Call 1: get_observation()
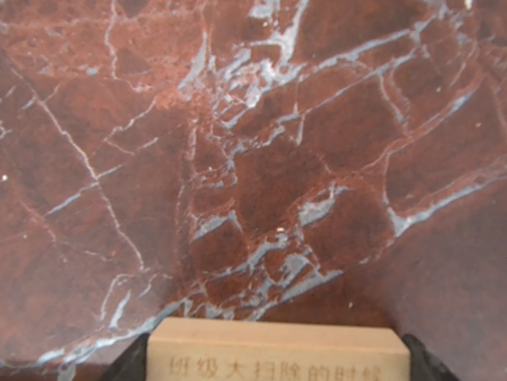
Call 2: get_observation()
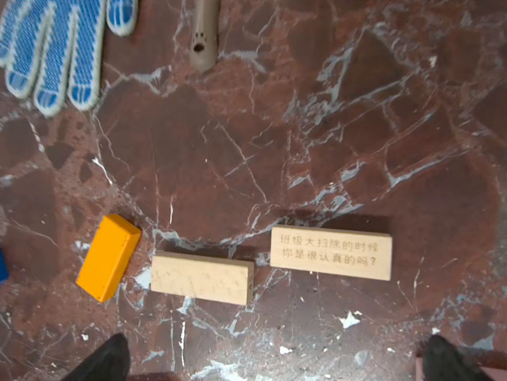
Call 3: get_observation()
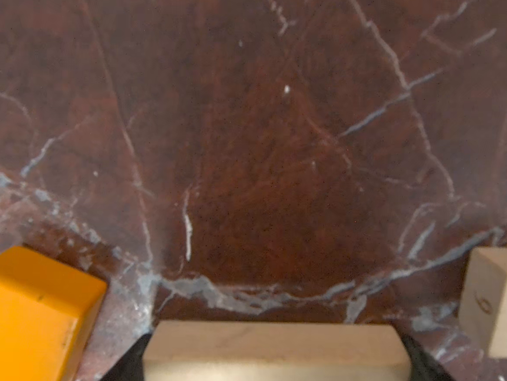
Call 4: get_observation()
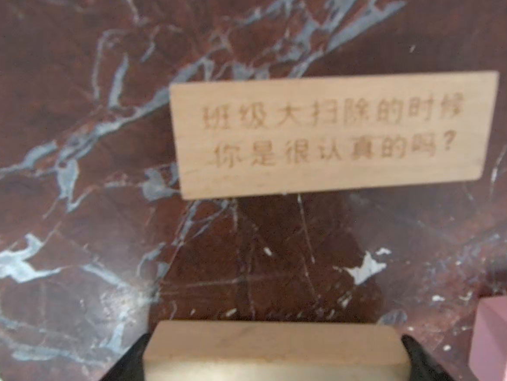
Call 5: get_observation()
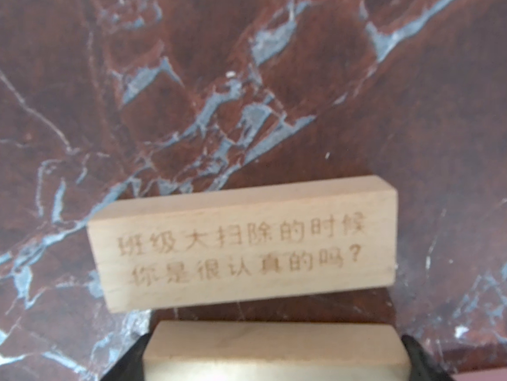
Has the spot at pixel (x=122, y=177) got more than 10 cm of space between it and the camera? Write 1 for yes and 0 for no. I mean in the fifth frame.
0
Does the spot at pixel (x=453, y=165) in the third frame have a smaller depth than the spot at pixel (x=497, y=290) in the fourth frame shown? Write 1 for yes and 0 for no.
1
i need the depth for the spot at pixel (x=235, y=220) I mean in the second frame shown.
22.0 cm
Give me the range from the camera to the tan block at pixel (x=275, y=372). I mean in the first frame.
8.5 cm
